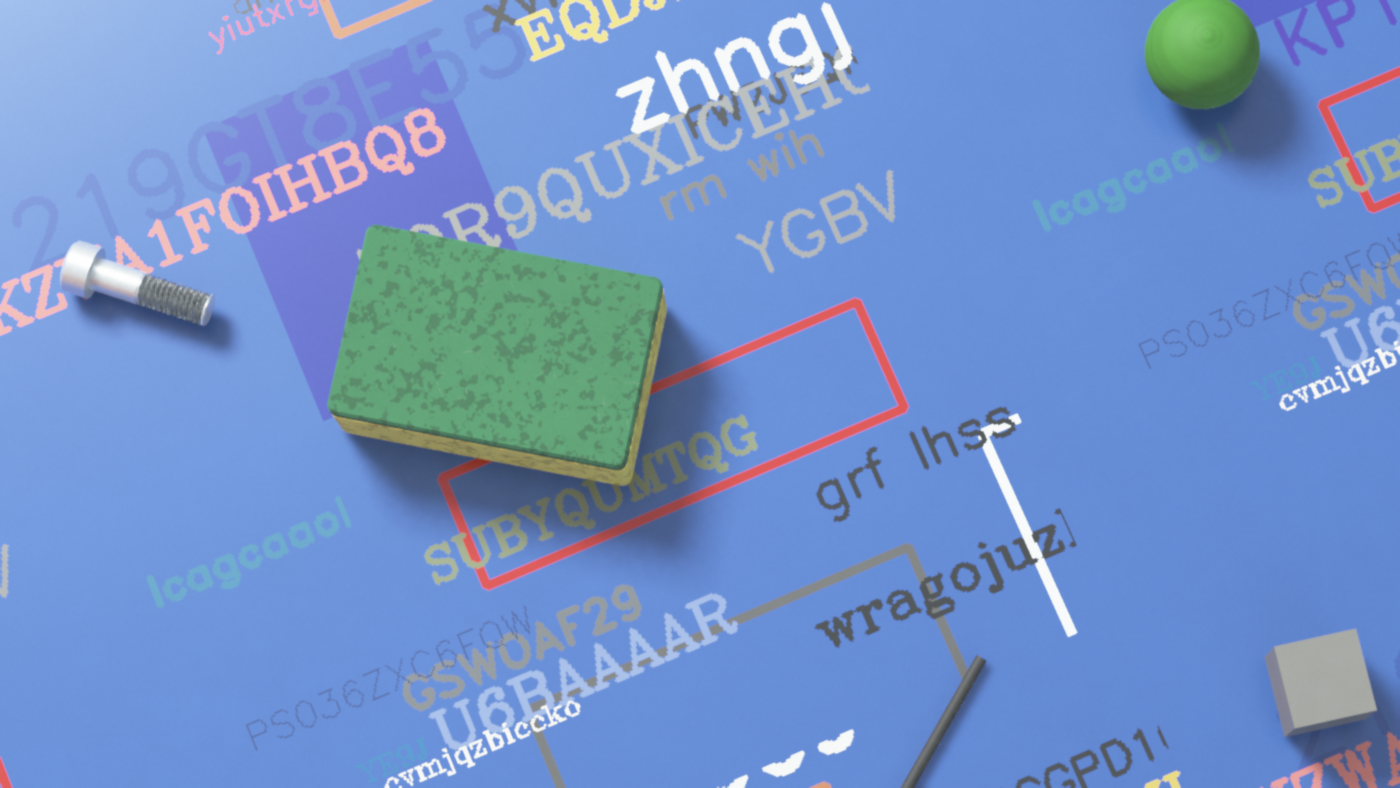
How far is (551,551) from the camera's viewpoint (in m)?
1.26

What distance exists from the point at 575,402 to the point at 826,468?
0.09m

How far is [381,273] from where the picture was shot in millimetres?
1248

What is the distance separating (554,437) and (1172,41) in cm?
25.2

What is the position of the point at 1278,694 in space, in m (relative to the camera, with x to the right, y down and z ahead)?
(0.195, 0.101, 1.235)

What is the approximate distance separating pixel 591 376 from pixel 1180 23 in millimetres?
236

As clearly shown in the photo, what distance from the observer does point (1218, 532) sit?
4.125 ft

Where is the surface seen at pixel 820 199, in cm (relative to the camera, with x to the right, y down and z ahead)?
(4.2, -6.8, 128.5)

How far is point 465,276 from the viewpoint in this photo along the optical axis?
1.25m

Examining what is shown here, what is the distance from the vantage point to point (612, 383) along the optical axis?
1.24 metres

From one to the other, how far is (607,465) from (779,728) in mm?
109

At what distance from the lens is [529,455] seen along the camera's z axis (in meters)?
1.24

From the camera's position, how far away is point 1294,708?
3.991 feet

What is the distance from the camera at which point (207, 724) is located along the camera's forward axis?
49.48 inches

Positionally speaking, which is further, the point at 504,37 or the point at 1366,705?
the point at 504,37

